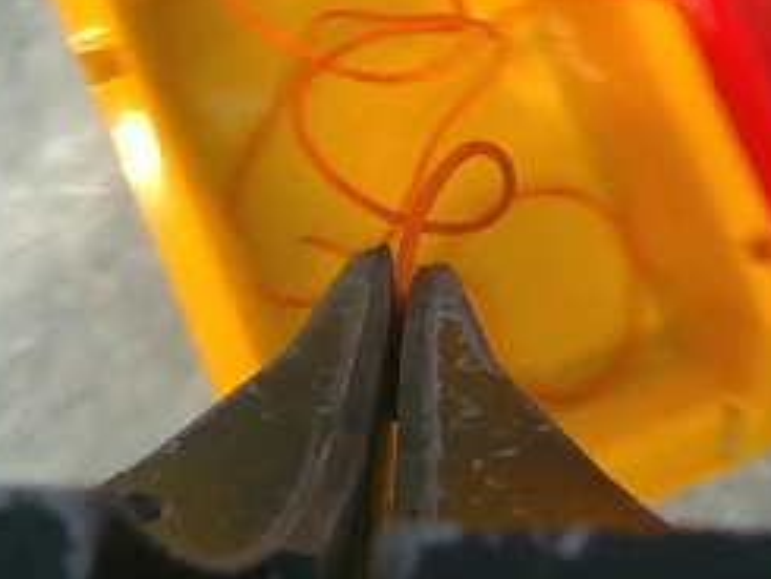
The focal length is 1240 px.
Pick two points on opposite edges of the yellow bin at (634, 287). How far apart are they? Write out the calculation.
True size ≈ 11.8 cm
Edges: (170, 273), (697, 57)
Apparent size = sqrt((697 - 170)^2 + (273 - 57)^2) = 570 px
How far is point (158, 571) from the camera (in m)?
0.04
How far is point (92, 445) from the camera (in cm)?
31.4
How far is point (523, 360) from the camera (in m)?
0.33
